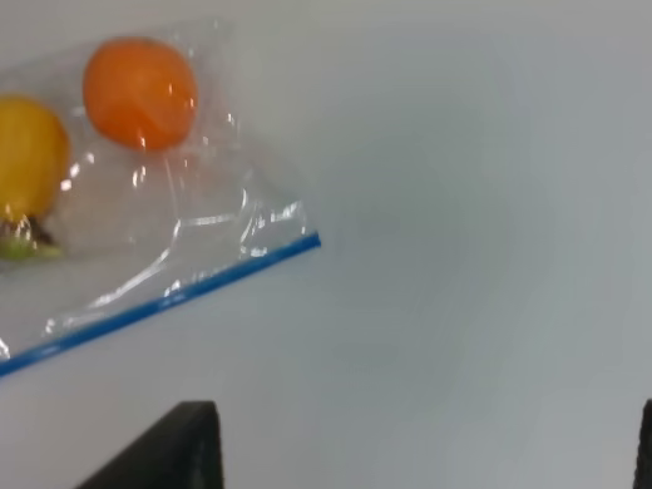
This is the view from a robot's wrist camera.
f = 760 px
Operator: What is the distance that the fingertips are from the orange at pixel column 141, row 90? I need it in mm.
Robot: about 439mm
